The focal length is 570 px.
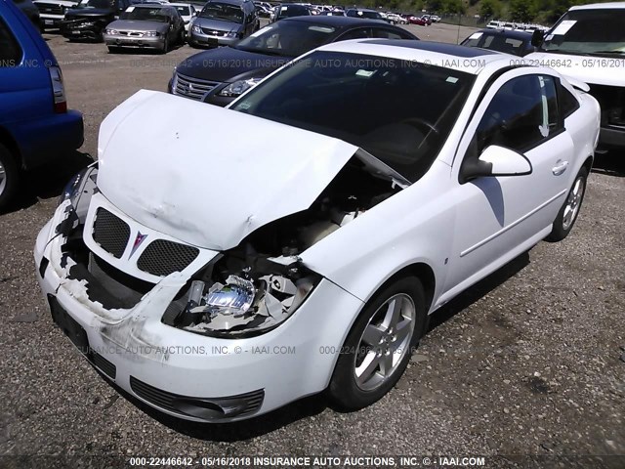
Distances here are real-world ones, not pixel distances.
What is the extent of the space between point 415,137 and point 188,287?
4.98 ft

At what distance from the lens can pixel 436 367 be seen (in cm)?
318

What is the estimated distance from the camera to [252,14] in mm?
18562

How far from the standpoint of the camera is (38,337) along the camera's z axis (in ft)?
10.4

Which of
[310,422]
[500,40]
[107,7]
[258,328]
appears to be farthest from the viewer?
[107,7]

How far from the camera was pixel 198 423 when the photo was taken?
2658mm

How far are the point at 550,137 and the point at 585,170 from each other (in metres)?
1.20

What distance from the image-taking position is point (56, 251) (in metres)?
2.79

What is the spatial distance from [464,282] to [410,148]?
0.87 metres

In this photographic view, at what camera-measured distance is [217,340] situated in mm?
2205

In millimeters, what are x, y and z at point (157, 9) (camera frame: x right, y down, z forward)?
(-4631, -6735, 16922)

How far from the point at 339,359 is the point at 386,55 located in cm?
211

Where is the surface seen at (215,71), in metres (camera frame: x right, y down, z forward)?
(-1.32, -2.21, 7.67)

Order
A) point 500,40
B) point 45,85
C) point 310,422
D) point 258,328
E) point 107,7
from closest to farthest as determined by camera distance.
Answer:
point 258,328 → point 310,422 → point 45,85 → point 500,40 → point 107,7

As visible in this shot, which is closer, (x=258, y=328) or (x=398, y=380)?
(x=258, y=328)

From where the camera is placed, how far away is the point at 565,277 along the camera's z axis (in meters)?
4.40

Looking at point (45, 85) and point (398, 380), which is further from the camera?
point (45, 85)

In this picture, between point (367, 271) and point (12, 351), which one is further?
point (12, 351)

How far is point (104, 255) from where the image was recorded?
2.64m

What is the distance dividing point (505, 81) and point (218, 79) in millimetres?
4862

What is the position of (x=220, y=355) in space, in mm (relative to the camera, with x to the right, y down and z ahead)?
(-355, 464, 2176)

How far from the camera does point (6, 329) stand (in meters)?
3.22

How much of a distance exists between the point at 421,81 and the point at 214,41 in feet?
47.9
